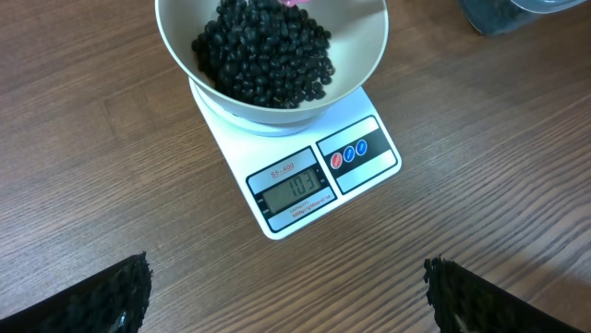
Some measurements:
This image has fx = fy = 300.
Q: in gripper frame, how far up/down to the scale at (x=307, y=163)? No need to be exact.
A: Go 5 cm down.
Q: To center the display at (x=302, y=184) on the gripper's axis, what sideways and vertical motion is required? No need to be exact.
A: Shift 1 cm right and 6 cm down.
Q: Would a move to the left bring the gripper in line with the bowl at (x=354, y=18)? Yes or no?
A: No
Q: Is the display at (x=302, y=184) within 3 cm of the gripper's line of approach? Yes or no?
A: No
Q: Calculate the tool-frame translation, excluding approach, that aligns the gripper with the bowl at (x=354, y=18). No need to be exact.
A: It's 5 cm right and 7 cm up in the gripper's frame.
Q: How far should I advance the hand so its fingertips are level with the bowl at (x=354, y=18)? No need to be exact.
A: About 22 cm, forward only.
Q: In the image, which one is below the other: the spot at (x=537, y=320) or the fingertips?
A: In the image, the spot at (x=537, y=320) is below the fingertips.
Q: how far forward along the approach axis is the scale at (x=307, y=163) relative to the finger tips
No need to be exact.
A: The scale at (x=307, y=163) is 18 cm ahead.
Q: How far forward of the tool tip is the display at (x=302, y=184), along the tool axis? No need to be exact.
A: Roughly 17 cm.
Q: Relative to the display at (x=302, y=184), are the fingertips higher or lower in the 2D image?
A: The fingertips are lower in the 2D image.
